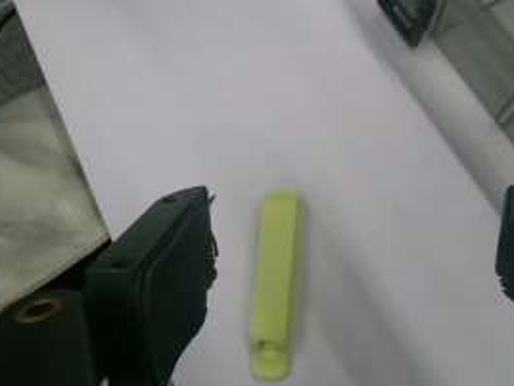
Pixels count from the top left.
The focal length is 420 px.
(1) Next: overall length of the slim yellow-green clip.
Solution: 66 millimeters.
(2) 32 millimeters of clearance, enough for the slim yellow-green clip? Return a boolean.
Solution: True
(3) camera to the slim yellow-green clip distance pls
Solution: 146 millimeters.
